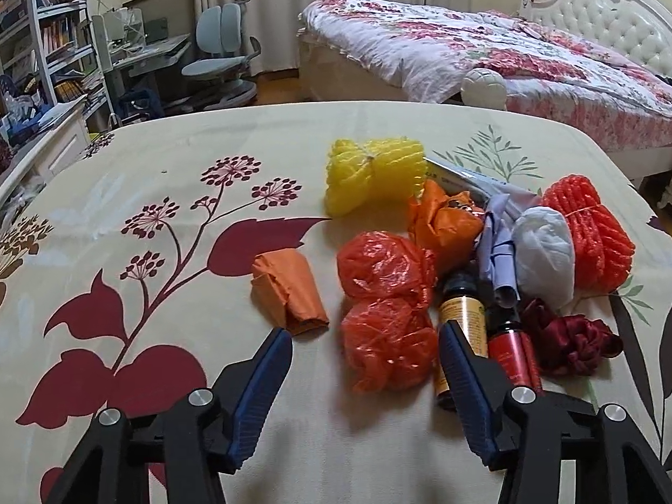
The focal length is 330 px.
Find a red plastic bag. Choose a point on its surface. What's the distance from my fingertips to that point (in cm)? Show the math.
Where the fingertips would meet: pixel (360, 336), depth ≈ 13.1 cm
Red plastic bag: pixel (387, 331), depth ≈ 12.7 cm
Forward = object depth − fingertip depth = 12.7 − 13.1 = -0.4 cm
Right of the fingertips ≈ 1.1 cm
Down from the fingertips ≈ -0.3 cm
Total distance = √(forward² + right² + down²) = √((-0.4)² + 1.1² + (-0.3)²) = 1.2 cm
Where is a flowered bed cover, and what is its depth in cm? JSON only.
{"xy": [558, 75], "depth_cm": 67.1}
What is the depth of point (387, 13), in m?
1.360
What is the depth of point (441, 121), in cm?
35.0
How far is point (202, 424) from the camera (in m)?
0.063
